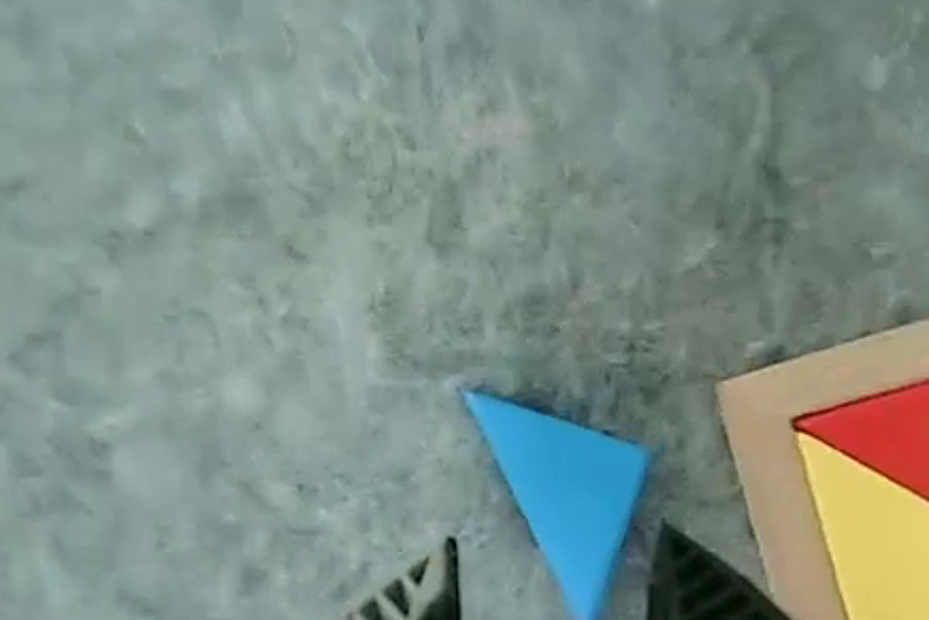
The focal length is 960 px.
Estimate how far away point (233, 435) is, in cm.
17.2
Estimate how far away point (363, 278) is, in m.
0.17
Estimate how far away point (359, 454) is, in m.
0.17
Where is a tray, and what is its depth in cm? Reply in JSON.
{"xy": [761, 478], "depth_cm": 16.9}
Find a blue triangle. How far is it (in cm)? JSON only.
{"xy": [569, 488], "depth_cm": 16.8}
